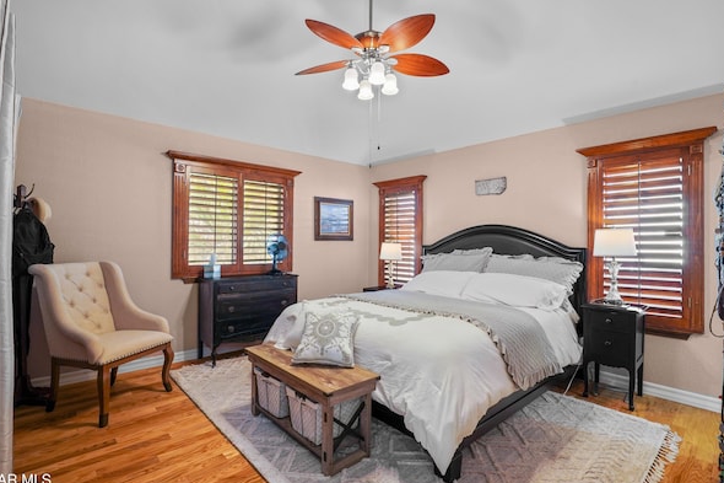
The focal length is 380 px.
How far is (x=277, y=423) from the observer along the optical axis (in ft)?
8.26

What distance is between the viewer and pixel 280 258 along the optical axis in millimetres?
4662

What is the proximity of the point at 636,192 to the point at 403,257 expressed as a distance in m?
2.70

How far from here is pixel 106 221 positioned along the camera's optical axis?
3612mm

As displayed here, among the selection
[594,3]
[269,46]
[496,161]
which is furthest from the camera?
[496,161]

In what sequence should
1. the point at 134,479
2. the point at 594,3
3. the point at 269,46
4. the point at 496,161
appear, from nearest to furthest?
the point at 134,479 < the point at 594,3 < the point at 269,46 < the point at 496,161

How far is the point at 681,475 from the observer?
2.16 m

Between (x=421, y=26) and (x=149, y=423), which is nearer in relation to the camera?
(x=421, y=26)

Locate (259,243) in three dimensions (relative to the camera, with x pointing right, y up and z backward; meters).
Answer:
(-1.28, -0.03, -4.67)

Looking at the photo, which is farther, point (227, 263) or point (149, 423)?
point (227, 263)

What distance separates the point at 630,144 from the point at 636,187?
1.26 ft

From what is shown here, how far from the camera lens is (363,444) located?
7.43 ft

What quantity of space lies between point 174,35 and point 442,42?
2.19 meters

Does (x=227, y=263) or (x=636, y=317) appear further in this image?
(x=227, y=263)

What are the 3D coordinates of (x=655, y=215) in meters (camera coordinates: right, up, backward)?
(2.50, 0.22, -3.22)

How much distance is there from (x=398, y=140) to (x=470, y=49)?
6.13ft

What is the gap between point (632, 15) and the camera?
2.61 m

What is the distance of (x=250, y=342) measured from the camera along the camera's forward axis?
4.18 metres

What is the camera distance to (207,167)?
13.8 feet

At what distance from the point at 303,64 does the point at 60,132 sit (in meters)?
2.28

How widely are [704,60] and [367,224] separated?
13.3 feet

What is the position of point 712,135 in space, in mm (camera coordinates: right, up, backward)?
(2749, 829, -2973)

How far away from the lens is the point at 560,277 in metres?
3.46
